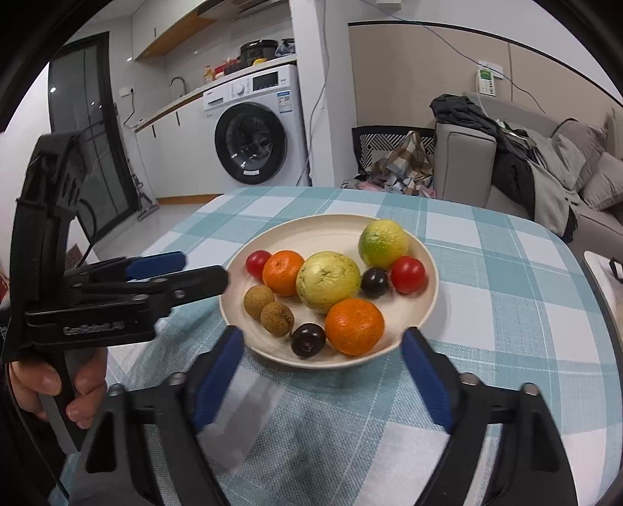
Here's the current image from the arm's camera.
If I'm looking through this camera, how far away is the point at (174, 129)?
about 1310 mm

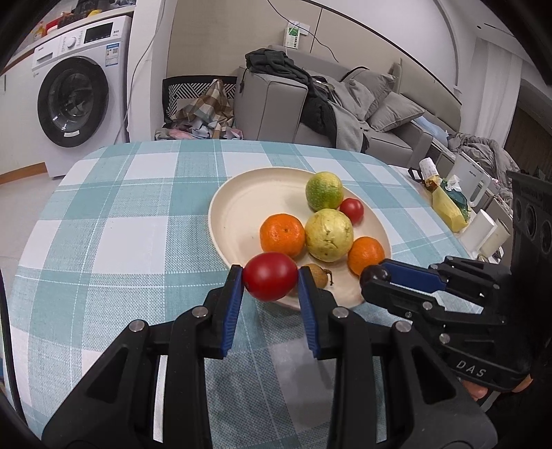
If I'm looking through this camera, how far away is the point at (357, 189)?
about 338 mm

